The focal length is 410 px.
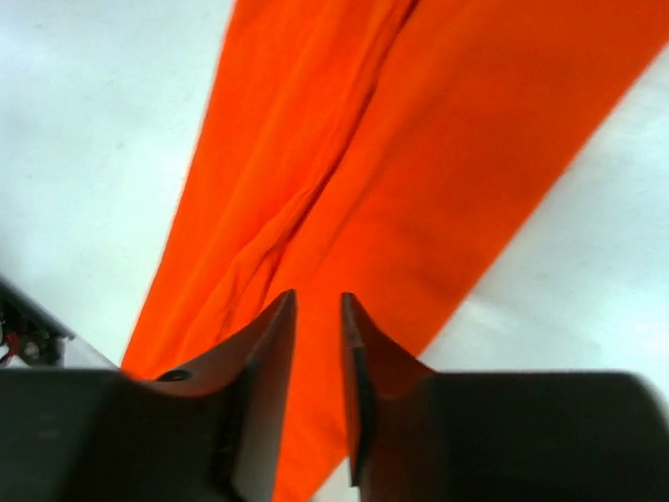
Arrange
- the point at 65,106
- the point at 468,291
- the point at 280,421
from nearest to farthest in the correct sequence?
the point at 280,421 → the point at 468,291 → the point at 65,106

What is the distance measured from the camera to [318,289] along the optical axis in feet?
0.790

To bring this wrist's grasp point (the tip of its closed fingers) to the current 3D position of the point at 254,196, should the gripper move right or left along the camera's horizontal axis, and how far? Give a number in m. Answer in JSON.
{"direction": "left", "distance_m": 0.042}

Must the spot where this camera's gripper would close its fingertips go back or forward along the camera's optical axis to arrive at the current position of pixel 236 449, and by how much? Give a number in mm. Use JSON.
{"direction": "back", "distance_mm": 80}

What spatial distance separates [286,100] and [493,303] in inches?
5.92

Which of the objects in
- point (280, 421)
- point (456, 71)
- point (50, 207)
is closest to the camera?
point (280, 421)

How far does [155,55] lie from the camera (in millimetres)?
272

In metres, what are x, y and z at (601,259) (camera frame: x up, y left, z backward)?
(-0.001, -0.114, -0.173)

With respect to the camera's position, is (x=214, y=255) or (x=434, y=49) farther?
(x=214, y=255)

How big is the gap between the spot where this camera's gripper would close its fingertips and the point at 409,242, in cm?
7.8

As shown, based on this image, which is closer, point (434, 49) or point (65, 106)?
point (434, 49)

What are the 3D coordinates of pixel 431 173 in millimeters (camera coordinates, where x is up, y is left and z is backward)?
(40, -46, -196)

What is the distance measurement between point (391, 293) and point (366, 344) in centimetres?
12.7

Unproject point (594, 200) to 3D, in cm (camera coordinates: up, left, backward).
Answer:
(2.4, -10.9, -17.0)

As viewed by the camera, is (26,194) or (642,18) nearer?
(642,18)

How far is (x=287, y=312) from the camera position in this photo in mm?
133

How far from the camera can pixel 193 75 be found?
0.851 feet

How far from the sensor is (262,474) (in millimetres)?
93

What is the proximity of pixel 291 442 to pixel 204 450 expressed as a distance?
24.0 cm

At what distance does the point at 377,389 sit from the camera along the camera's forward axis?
0.065 m

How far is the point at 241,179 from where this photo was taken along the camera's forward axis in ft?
0.815

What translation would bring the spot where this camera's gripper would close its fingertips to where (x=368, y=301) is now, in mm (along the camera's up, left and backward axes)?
(-8, -25, -77)

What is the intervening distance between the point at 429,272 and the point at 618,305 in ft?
0.270

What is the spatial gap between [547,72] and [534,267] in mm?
83

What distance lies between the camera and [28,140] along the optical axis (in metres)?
0.369

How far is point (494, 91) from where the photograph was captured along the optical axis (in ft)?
0.575

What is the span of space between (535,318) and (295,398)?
6.11 inches
